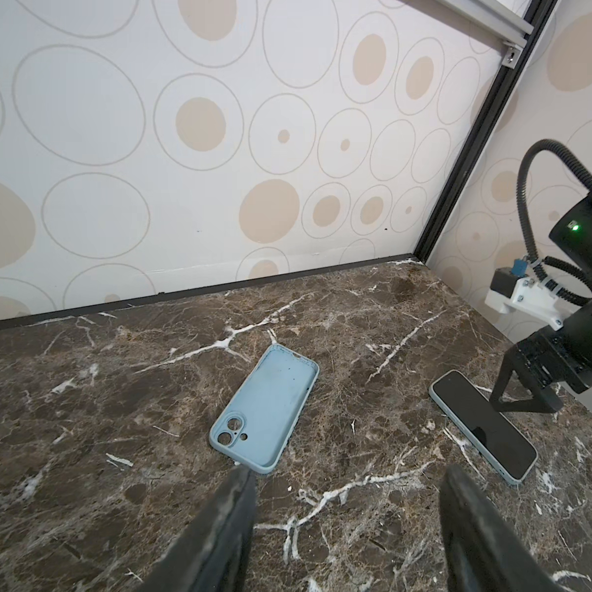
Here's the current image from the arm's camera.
Aligning the TCP with the phone case at (256, 420) requires a shift to the left.
Looking down the gripper's axis, the fingertips are behind the phone case at (256, 420) by twenty-one centimetres.
